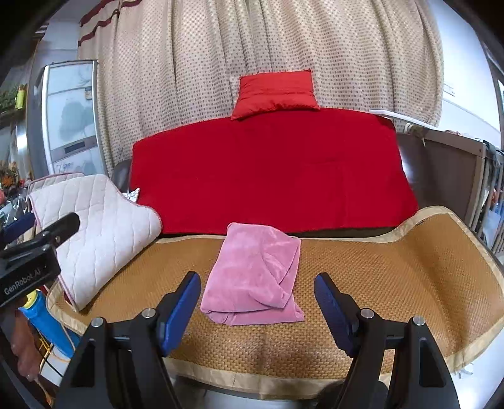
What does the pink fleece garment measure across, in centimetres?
21.2 centimetres

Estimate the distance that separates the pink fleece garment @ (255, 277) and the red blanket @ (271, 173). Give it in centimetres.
48.3 centimetres

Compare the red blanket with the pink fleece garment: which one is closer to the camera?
the pink fleece garment

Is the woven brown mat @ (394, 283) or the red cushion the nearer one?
the woven brown mat

